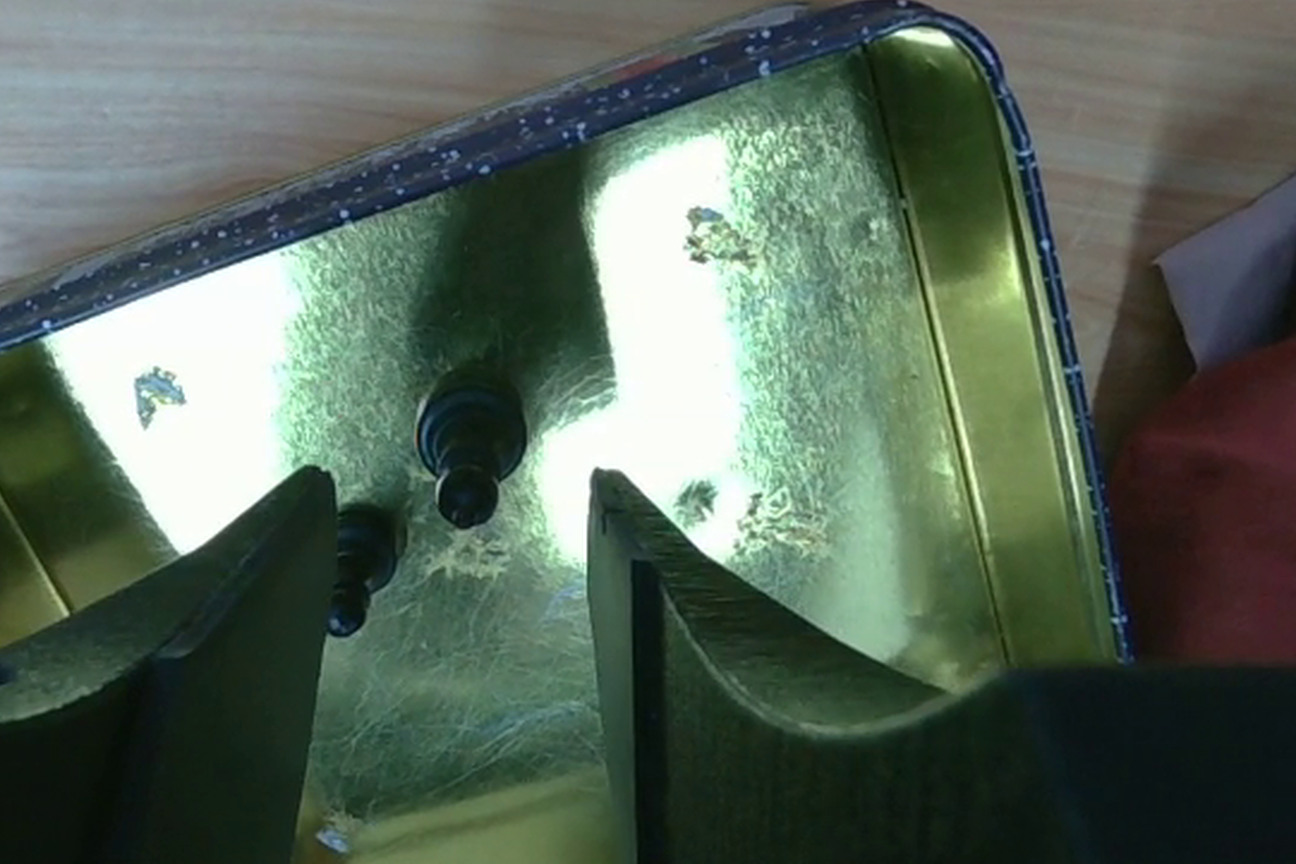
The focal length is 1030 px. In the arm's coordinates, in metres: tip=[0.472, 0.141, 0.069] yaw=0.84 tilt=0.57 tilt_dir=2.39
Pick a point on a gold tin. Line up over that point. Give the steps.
Gold tin: at (980, 266)
Going straight down, the gripper lands at: (463, 419)
Error right in the picture: about 0.076 m
Error up in the picture: about 0.032 m
Picture right, in the arm's axes = (cos(yaw), sin(yaw)) = (cos(0.84), sin(0.84)) = (0.667, 0.745)
Picture up, in the arm's axes = (-sin(yaw), cos(yaw)) = (-0.745, 0.667)
Move = error right * picture right + error up * picture up = 0.076 * (0.667, 0.745) + 0.032 * (-0.745, 0.667) = (0.027, 0.078) m
New position = tip + move = (0.472, 0.141) + (0.027, 0.078) = (0.499, 0.219) m
Distance to move = sqrt(0.027^2 + 0.078^2) = 0.083 m
Lined up to begin with (within 0.02 m)? 0.083 >= 0.02, so no
